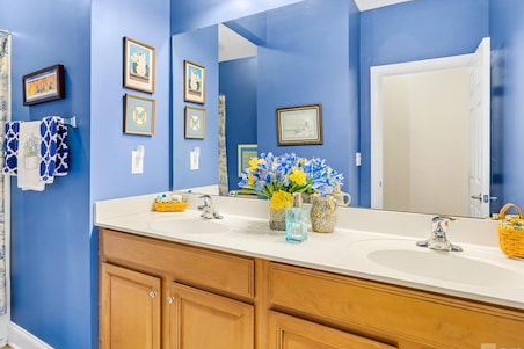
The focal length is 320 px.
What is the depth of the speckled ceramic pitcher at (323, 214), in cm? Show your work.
Edge pixels: (325, 195), (325, 233)
Actual size ≈ 16.1 cm
Apparent size = 233 - 195 = 38 px
Depth = focal length × actual size / apparent size = 320 × 16.1 / 38 = 135.6 cm
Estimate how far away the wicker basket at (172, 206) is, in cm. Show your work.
Edge pixels: (152, 206), (187, 206)
Actual size ≈ 20.6 cm
Apparent size = 187 - 152 = 35 px
Depth = focal length × actual size / apparent size = 320 × 20.6 / 35 = 188.3 cm
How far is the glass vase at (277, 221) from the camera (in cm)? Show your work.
Edge pixels: (277, 209), (277, 230)
Actual size ≈ 9.5 cm
Apparent size = 230 - 209 = 21 px
Depth = focal length × actual size / apparent size = 320 × 9.5 / 21 = 144.8 cm
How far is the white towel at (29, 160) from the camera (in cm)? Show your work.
Edge pixels: (26, 121), (31, 190)
Actual size ≈ 38.2 cm
Apparent size = √((31 - 26)² + (190 - 121)²) = 69 px
Depth = focal length × actual size / apparent size = 320 × 38.2 / 69 = 177.2 cm
